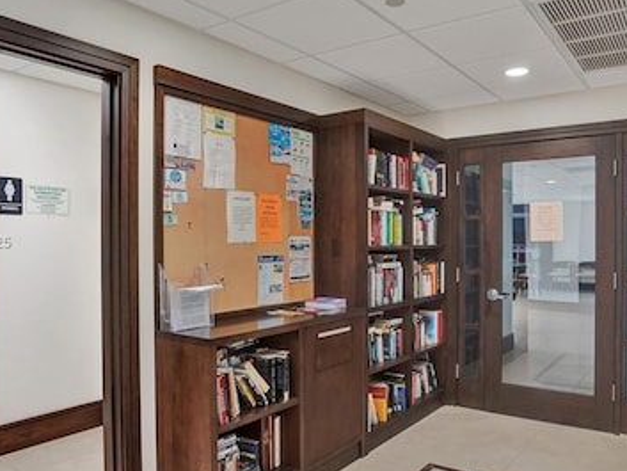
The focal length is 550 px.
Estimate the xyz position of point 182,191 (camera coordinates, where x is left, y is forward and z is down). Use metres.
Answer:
(0.69, 3.01, -0.24)

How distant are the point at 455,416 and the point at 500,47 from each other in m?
2.83

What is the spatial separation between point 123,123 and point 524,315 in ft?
10.9

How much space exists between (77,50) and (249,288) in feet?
5.17

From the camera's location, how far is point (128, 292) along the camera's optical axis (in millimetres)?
2723

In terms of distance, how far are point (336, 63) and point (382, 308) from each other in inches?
66.7

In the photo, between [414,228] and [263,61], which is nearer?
[263,61]

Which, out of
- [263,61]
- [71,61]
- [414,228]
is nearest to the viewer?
[71,61]

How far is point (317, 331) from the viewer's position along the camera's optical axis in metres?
3.17

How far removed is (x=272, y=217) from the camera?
140 inches

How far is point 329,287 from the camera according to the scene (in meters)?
3.80

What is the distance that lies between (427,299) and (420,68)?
5.93ft

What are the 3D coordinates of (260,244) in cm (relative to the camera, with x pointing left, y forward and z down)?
(32, 347, 6)

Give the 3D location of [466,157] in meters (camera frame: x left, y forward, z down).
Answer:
(-1.31, 4.62, -0.67)

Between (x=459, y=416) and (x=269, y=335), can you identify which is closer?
(x=269, y=335)

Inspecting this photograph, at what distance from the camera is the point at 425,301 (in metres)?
4.38

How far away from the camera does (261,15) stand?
2875 millimetres

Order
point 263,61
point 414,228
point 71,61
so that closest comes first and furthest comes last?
point 71,61
point 263,61
point 414,228

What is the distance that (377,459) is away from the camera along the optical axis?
3.53 meters

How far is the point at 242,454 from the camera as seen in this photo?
2.94m

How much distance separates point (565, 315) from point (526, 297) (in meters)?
0.33

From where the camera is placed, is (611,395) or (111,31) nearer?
(111,31)

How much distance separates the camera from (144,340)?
9.21ft
